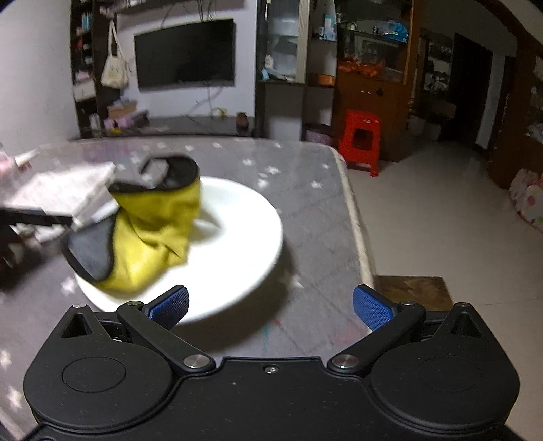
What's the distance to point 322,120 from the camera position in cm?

Estimated at 214 cm.

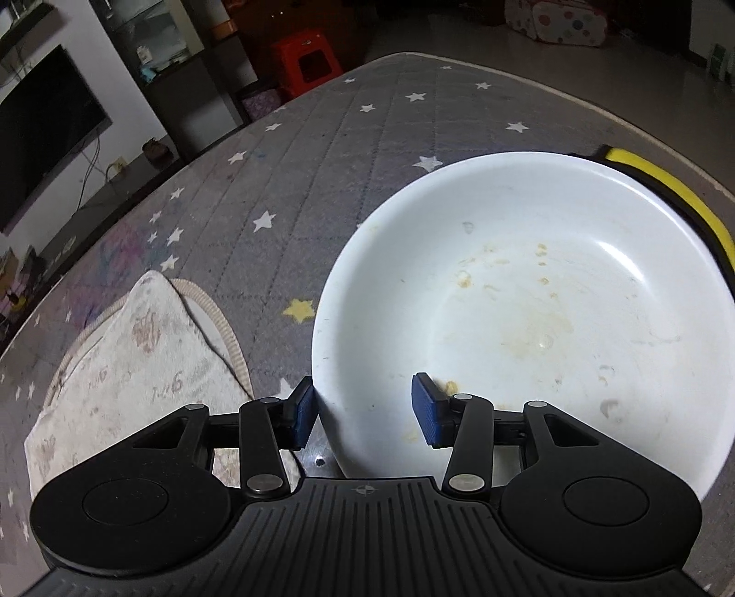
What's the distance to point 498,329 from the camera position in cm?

Estimated at 17 cm.

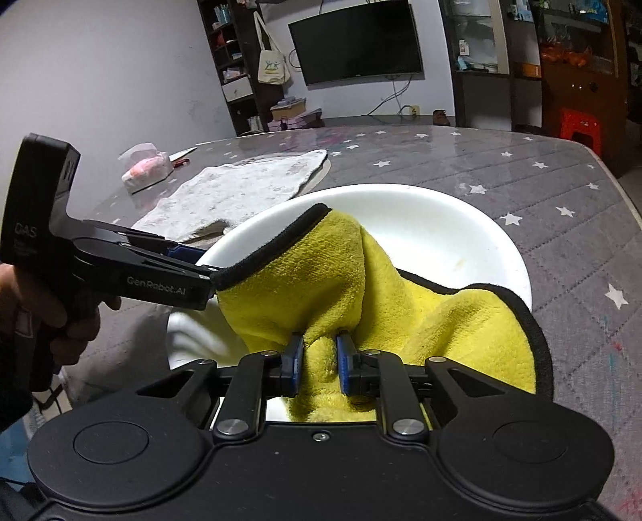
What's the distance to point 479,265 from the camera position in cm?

Estimated at 18 cm.

